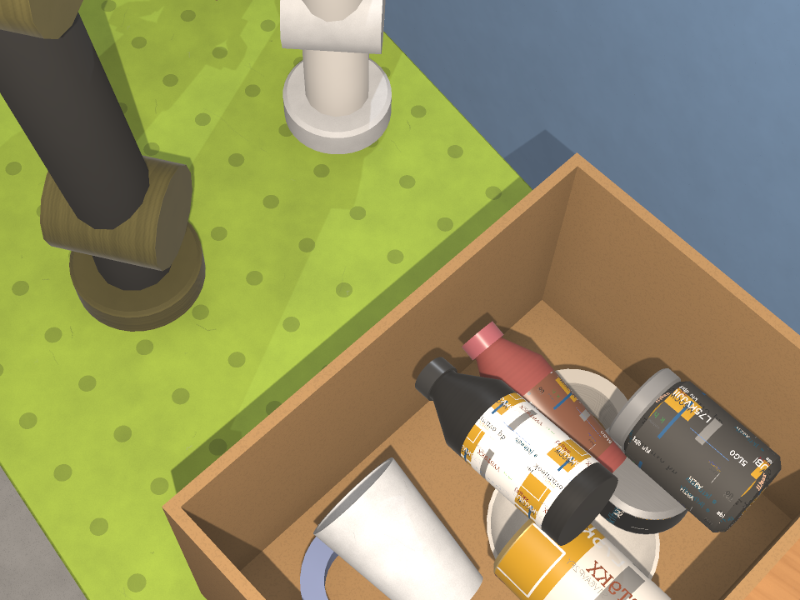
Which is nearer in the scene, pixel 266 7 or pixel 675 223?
pixel 266 7

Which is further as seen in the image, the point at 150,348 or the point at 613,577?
the point at 150,348

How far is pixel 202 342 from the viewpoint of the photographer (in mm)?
1116

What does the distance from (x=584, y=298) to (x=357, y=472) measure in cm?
24.2

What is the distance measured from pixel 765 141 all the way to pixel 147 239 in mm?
695

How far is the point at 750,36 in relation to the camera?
1274 mm

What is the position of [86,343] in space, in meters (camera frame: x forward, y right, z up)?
(1.113, -0.276, -0.038)

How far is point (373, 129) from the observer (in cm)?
119.4

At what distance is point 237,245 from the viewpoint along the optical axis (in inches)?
45.78

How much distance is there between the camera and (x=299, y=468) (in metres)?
0.950

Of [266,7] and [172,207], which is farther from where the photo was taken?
[266,7]

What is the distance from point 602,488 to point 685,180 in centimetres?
75.9

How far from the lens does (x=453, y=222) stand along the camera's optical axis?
3.870ft

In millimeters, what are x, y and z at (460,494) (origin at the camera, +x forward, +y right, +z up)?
(1053, 50, -162)

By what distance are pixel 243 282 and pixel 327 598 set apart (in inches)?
11.81

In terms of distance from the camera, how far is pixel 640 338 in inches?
41.19

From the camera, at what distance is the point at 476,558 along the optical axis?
3.374 feet

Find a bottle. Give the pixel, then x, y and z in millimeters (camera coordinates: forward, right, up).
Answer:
(518, 450), at (846, 79, -100)
